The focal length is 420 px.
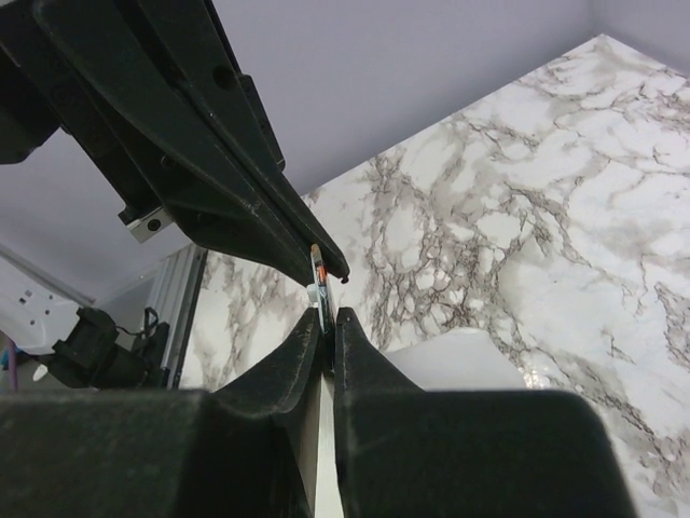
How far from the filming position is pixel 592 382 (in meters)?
0.316

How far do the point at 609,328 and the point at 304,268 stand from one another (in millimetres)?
295

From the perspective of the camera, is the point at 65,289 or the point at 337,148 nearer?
the point at 337,148

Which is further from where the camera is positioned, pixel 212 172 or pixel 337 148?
pixel 337 148

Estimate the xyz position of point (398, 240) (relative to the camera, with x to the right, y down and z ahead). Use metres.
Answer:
(0.063, -0.026, 0.526)

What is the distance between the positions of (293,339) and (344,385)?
35mm

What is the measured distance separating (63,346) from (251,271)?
0.853 ft

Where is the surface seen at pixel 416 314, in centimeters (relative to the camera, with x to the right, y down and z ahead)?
(7.1, 5.5, 44.0)

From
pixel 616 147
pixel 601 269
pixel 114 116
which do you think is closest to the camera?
pixel 114 116

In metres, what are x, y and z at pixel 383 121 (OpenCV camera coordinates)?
(0.057, -0.224, 0.678)

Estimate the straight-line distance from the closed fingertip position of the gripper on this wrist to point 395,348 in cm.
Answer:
29.1

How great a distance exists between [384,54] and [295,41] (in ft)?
0.420

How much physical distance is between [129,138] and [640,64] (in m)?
0.593

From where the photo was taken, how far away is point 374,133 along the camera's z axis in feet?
2.265

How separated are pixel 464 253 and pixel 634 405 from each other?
0.213m

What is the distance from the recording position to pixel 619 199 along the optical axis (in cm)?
40.4

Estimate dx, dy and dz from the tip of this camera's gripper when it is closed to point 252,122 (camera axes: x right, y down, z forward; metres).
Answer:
(-0.028, -0.069, 0.001)

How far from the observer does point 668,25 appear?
0.464 m

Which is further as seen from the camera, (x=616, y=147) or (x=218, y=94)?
(x=616, y=147)

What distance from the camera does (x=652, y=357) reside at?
0.306 meters

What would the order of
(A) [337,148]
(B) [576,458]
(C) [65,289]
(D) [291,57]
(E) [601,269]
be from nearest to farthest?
(B) [576,458] < (E) [601,269] < (D) [291,57] < (A) [337,148] < (C) [65,289]

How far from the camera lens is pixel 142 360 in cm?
60.8

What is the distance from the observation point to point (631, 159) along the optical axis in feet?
1.401

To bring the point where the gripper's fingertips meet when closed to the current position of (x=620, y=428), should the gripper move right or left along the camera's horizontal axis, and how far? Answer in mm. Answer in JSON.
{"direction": "right", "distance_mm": 27}

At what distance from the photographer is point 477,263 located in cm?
44.2

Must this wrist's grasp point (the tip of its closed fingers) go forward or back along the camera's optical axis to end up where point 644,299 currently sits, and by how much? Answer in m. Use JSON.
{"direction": "forward", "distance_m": 0.186}

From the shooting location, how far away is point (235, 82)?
15.0 cm
